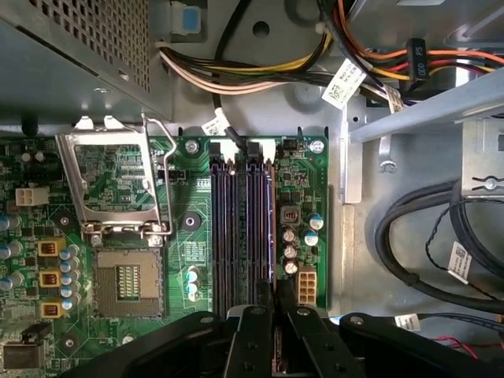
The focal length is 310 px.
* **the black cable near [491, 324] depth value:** 6.6 inches
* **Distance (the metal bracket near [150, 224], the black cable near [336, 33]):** 5.4 inches
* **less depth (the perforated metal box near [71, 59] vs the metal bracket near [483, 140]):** the perforated metal box
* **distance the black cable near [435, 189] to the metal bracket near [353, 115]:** 2.6 inches
